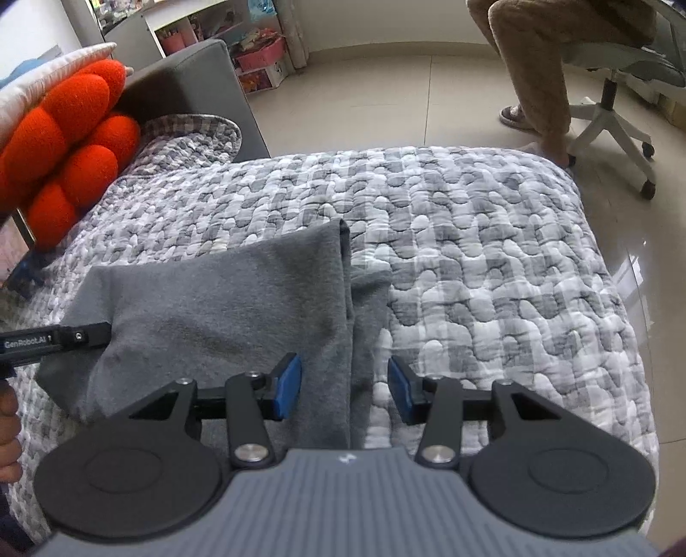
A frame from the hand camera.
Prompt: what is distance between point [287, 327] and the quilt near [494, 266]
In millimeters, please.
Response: 145 mm

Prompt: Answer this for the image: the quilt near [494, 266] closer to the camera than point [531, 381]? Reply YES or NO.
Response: NO

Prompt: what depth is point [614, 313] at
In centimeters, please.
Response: 17.1 cm

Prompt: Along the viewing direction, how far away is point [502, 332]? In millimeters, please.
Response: 179 mm

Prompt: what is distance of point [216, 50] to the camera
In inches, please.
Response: 19.6 in

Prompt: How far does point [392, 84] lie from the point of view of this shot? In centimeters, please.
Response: 130.2 cm

